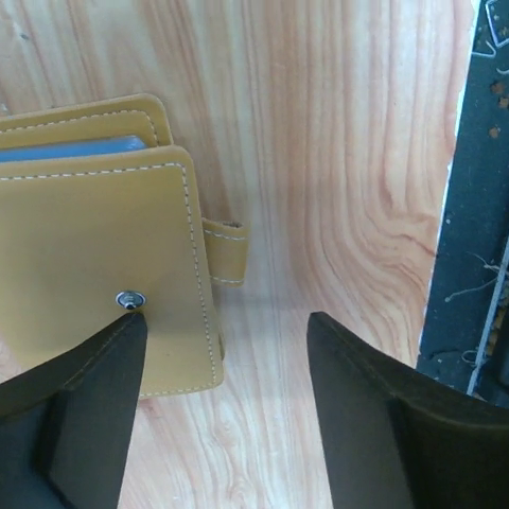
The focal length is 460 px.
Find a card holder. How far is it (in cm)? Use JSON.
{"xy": [71, 230], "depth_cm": 11.9}
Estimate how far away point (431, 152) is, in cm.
12.4
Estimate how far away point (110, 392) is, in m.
0.118
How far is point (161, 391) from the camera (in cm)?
16.5
